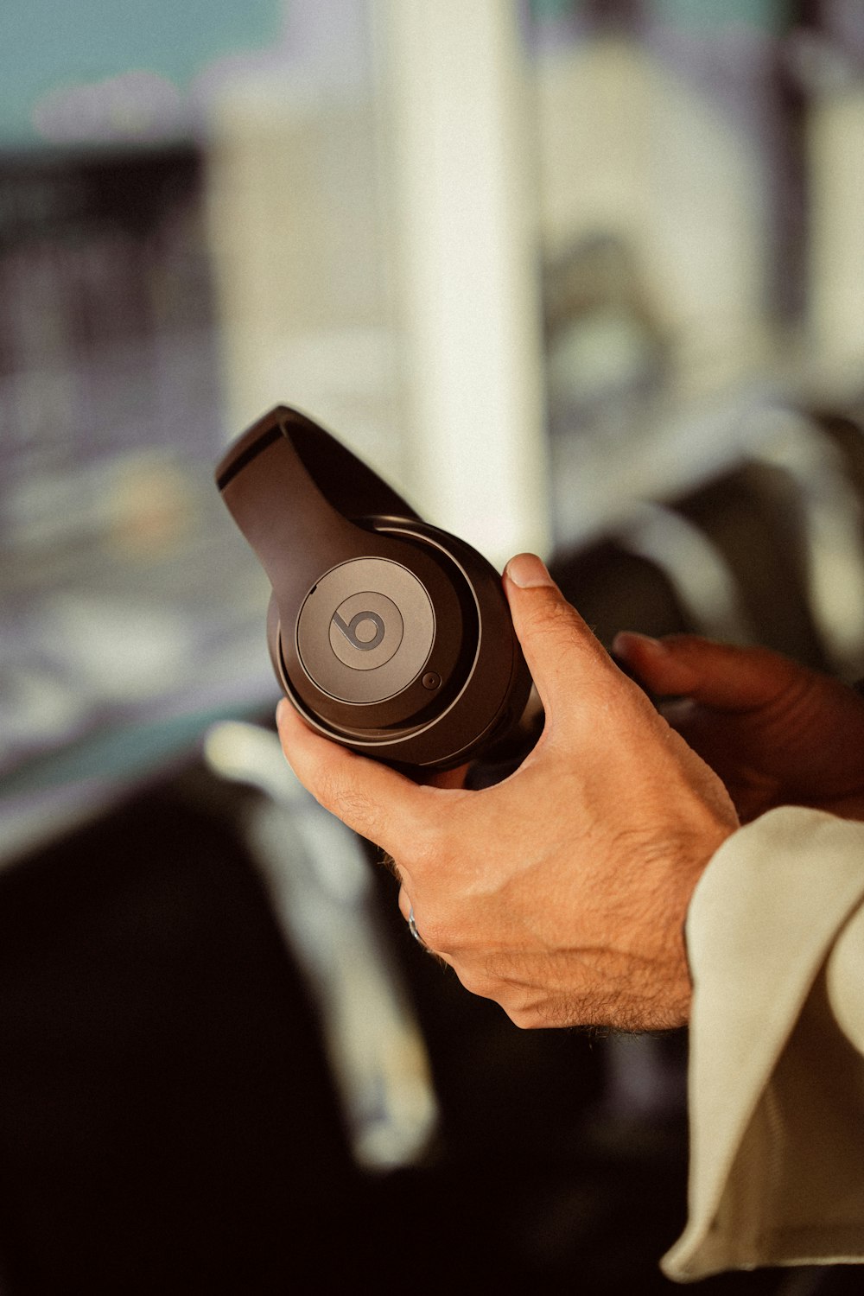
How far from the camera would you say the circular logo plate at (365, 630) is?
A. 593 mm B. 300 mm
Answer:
A
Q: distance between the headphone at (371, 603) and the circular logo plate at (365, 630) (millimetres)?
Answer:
9 mm
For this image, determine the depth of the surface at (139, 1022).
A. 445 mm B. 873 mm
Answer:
B
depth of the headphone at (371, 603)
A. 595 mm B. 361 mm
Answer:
A
